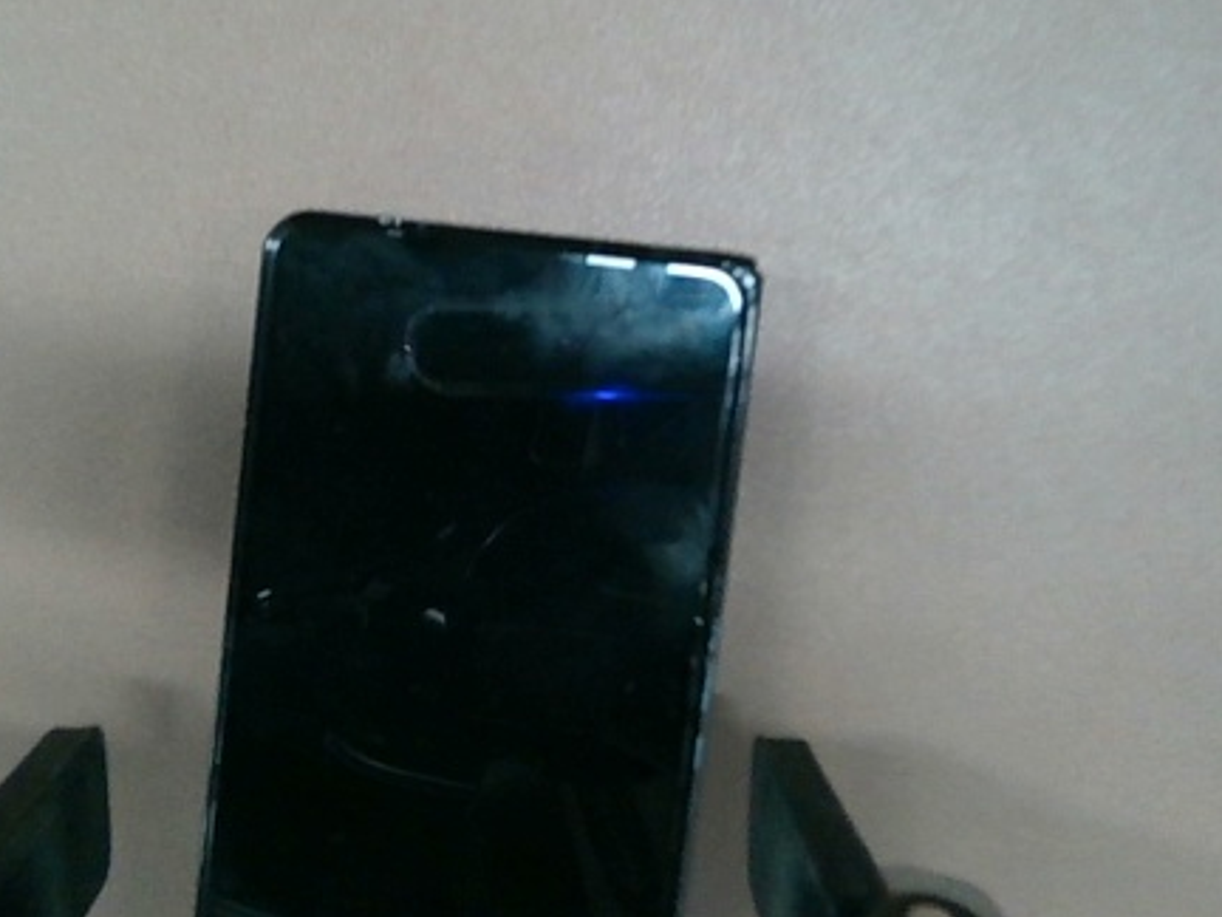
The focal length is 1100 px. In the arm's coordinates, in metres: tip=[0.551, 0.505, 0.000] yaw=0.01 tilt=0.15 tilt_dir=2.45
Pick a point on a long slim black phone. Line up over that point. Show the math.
Long slim black phone: pixel (476, 612)
Spot straight below the gripper: (438, 759)
Gap right in the picture: about 0.009 m
Gap up in the picture: about 0.028 m
Picture right, in the arm's axes = (cos(yaw), sin(yaw)) = (cos(0.01), sin(0.01)) = (1.000, 0.010)
Picture up, in the arm's axes = (-sin(yaw), cos(yaw)) = (-0.010, 1.000)
Move = gap right * picture right + gap up * picture up = 0.009 * (1.000, 0.010) + 0.028 * (-0.010, 1.000) = (0.009, 0.028) m
New position = tip + move = (0.551, 0.505) + (0.009, 0.028) = (0.560, 0.533) m
Length of the move = sqrt(0.009^2 + 0.028^2) = 0.029 m
Lined up already (within 0.02 m)? 0.029 >= 0.02, so no
